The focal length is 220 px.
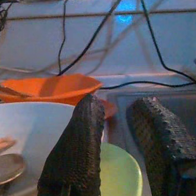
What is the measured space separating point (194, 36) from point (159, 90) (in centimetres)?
17.3

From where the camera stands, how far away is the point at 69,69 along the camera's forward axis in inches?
22.72

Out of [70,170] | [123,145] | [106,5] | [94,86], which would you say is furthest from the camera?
[106,5]

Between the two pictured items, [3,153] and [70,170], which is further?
[3,153]

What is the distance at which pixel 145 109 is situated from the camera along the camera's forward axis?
0.088 metres

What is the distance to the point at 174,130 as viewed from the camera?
7.1cm

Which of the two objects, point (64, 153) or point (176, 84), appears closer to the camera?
point (64, 153)

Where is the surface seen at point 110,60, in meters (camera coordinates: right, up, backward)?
(0.034, 0.098, -0.571)

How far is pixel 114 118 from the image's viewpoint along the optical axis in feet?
1.190

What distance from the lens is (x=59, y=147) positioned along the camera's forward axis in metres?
0.069

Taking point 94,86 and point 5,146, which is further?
point 94,86

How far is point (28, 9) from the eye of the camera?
527 millimetres

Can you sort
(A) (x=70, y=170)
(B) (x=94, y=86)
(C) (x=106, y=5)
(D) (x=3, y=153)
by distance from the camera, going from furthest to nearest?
(C) (x=106, y=5), (B) (x=94, y=86), (D) (x=3, y=153), (A) (x=70, y=170)

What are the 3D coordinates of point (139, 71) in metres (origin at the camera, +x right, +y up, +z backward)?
(0.111, 0.070, -0.575)

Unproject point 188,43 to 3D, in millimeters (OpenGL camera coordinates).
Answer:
(230, 140, -544)

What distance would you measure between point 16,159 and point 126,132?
0.549 ft

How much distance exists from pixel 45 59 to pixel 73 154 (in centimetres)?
52.7

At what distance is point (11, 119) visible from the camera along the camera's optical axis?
8.00 inches

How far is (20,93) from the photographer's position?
29.4 cm

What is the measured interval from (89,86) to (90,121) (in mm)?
294

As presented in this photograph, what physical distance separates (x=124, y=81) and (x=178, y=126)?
50.4 cm

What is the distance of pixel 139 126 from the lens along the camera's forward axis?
93 millimetres

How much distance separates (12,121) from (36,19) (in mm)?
406
